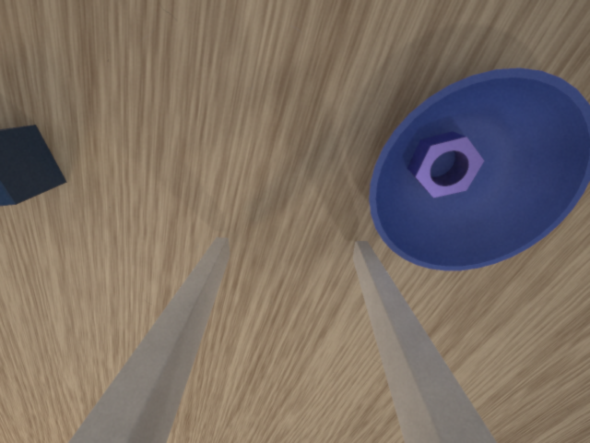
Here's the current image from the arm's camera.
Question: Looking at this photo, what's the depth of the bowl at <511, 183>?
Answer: It's 13.8 cm away.

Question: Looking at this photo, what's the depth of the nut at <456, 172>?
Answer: It's 13.2 cm away.

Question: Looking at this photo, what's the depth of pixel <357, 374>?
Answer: It's 23.0 cm away.

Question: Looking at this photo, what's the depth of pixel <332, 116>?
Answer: It's 13.4 cm away.

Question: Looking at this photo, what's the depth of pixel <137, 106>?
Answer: It's 13.7 cm away.

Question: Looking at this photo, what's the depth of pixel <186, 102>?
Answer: It's 13.5 cm away.

